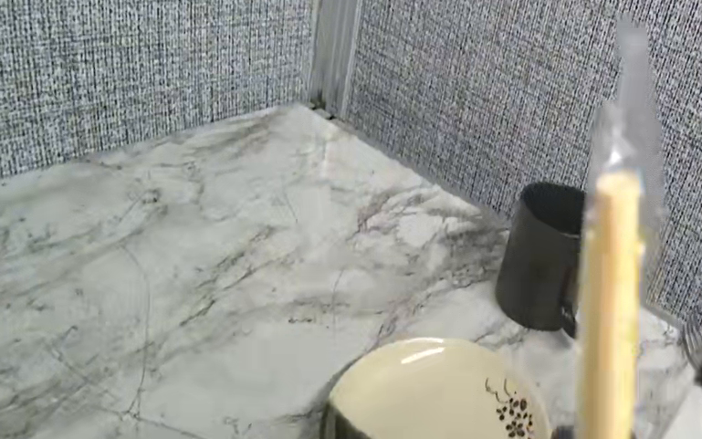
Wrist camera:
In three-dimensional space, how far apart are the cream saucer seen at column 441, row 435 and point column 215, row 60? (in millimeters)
464 millimeters
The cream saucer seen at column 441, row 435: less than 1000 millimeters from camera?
yes
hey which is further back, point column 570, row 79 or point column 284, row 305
point column 570, row 79
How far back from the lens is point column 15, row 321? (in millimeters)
505 millimeters
